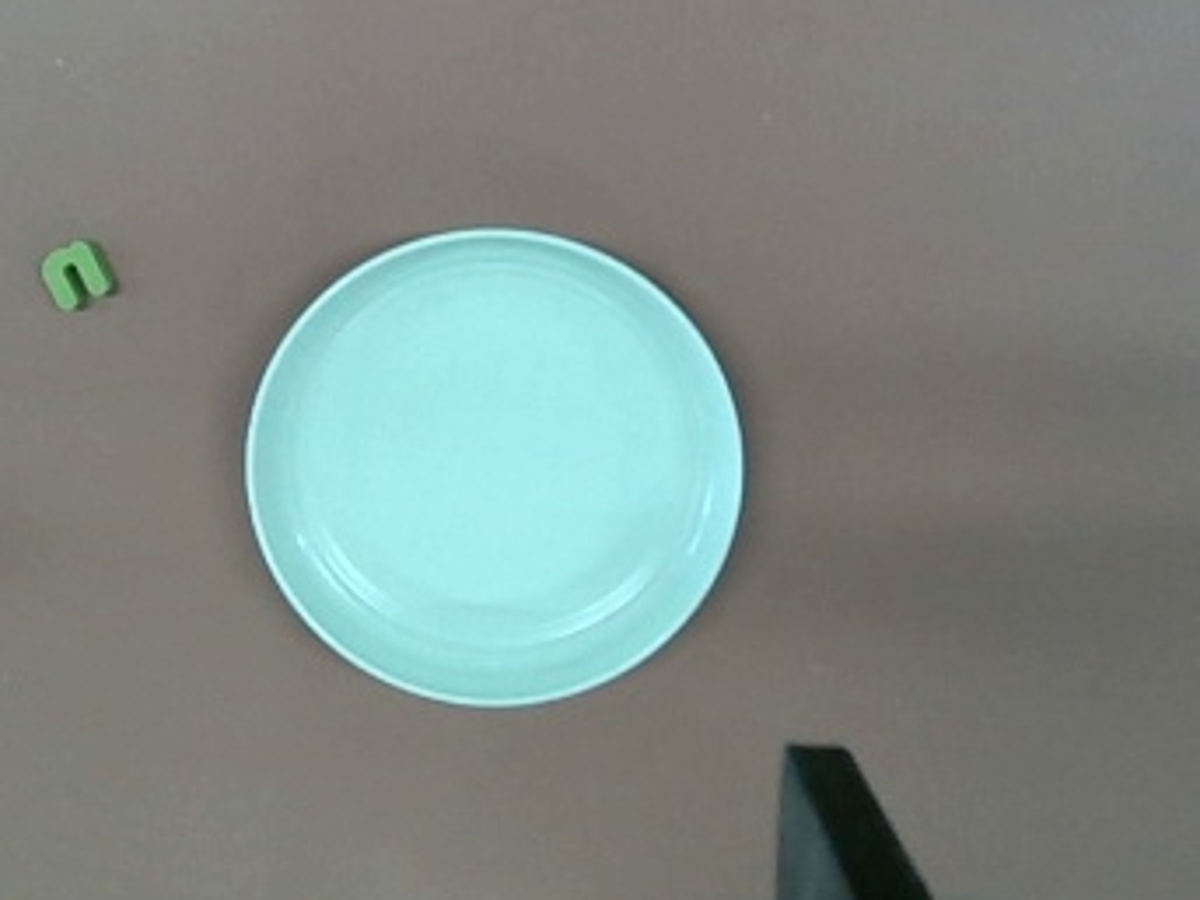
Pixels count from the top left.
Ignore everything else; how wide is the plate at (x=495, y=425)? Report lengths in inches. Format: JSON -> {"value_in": 7.8}
